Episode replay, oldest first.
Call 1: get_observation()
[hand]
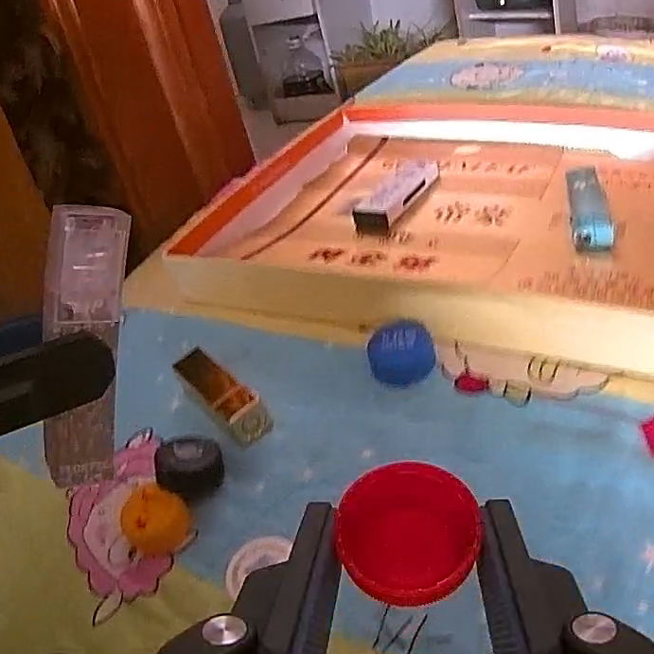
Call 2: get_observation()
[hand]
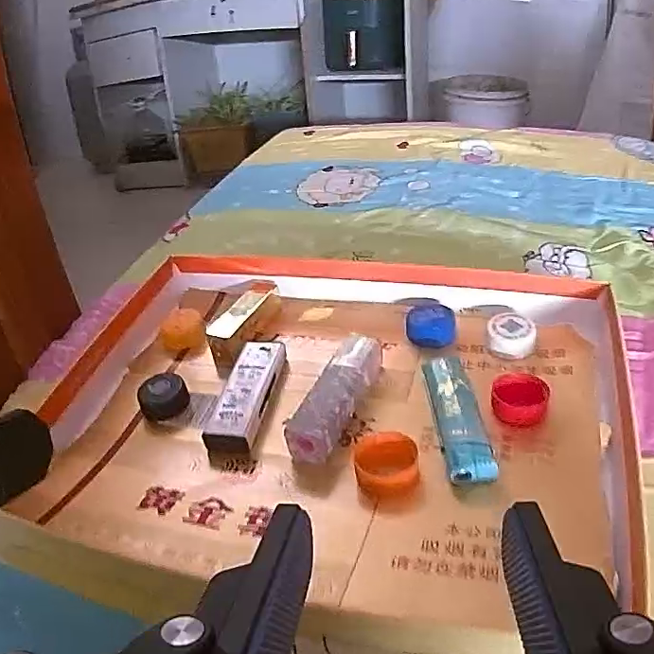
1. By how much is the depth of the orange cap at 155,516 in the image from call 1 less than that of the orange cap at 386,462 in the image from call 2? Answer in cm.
6.2
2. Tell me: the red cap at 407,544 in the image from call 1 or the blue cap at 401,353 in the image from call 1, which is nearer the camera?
red cap
